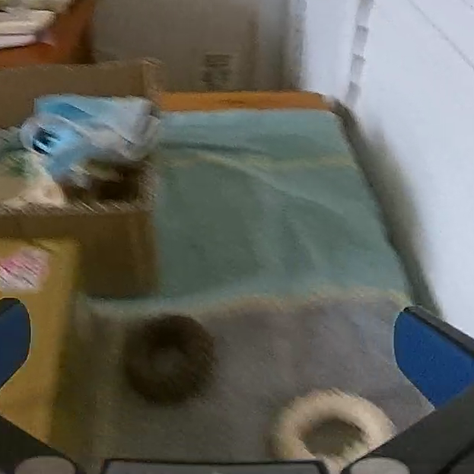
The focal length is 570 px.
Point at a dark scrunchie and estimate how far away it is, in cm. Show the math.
Position in the image: (170, 355)
Edge pixels: (121, 364), (215, 355)
Apparent size = √((215 - 121)² + (364 - 355)²) = 94 px
True size ≈ 4.2 cm
Distance = focal length · true size / apparent size = 570 · 4.2 / 94 = 25.5 cm
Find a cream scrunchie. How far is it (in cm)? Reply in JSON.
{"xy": [329, 424], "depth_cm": 21.8}
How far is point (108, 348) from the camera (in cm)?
26.0
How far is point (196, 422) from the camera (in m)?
0.225
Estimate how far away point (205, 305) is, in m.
0.279
